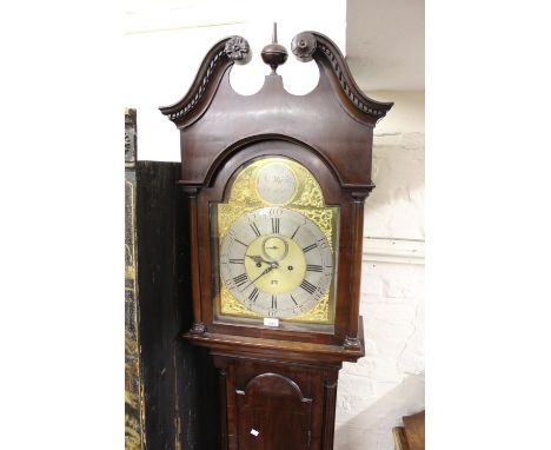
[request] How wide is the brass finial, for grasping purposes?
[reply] About 0.059 m
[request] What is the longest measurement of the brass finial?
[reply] About 0.130 m
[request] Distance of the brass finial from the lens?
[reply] About 1.190 m
